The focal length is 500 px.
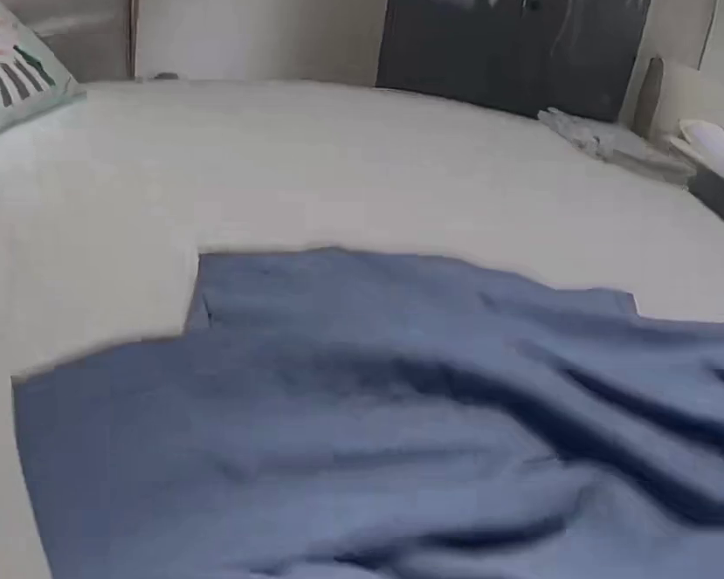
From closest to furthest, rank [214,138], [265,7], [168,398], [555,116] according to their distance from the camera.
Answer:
1. [168,398]
2. [214,138]
3. [555,116]
4. [265,7]

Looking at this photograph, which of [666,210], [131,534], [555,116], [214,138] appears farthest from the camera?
[555,116]

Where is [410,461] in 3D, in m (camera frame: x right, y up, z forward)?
(0.023, -0.079, 0.219)

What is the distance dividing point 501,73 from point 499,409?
2860mm

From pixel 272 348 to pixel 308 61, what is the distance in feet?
8.869

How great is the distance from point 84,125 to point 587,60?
2.778 m

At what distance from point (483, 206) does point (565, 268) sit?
0.459 ft

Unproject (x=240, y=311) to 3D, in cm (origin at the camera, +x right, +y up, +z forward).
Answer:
(-7.8, -1.2, 31.5)

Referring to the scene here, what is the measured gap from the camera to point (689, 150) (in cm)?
231.2

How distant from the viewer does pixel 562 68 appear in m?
2.656

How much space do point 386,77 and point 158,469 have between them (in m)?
2.826

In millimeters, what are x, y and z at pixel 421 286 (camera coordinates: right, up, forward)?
(43, 3, 365)

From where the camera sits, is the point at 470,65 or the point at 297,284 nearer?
the point at 297,284

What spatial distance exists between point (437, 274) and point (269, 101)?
0.726 m

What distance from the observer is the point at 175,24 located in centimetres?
242.4

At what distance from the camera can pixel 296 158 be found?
63.0 centimetres

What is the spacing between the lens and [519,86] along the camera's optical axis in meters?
2.723

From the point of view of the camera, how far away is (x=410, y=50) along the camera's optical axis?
262.1 centimetres

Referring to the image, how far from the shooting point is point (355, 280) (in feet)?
1.189

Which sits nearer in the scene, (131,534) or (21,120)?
(131,534)

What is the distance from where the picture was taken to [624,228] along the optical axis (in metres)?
0.637

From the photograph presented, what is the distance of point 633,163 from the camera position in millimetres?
1007

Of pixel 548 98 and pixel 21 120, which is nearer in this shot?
pixel 21 120
